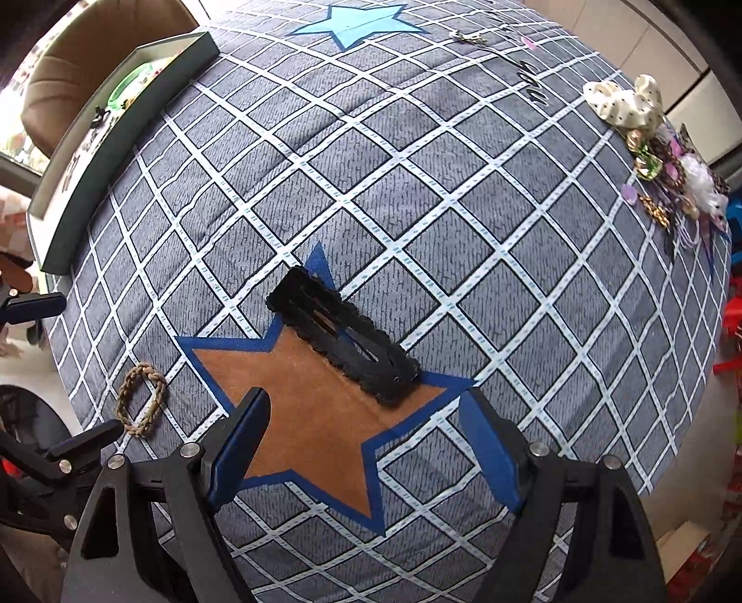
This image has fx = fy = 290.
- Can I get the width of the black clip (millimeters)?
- 28 mm
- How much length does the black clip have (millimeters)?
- 85 mm
